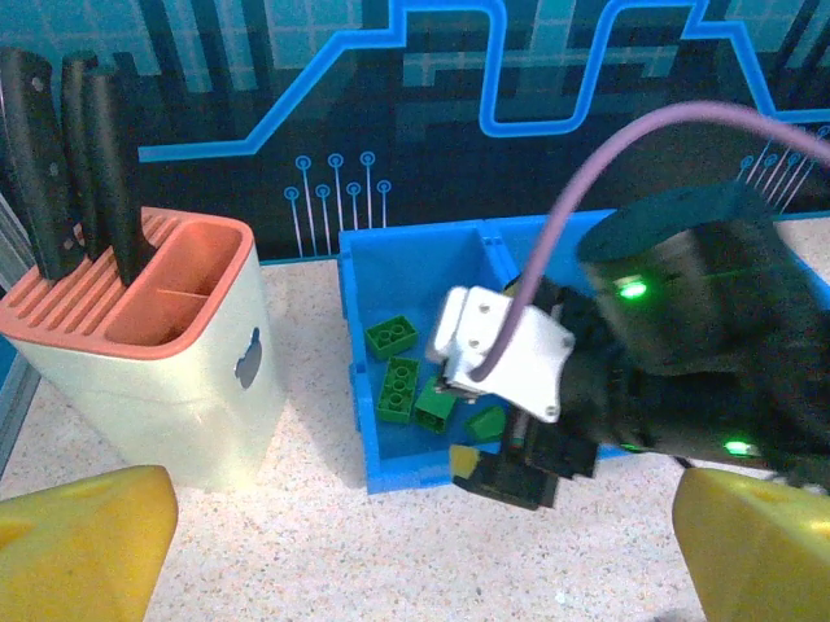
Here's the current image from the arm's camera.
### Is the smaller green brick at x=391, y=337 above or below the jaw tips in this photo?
Above.

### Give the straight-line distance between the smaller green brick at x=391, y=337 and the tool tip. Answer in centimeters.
45.0 cm.

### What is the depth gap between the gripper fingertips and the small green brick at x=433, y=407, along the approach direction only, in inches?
12.0 in.

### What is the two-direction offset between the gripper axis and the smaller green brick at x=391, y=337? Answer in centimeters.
Left by 3.4 cm, down by 20.0 cm.

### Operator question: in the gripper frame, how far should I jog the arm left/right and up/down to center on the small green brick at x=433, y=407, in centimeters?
Right by 1.0 cm, down by 21.7 cm.

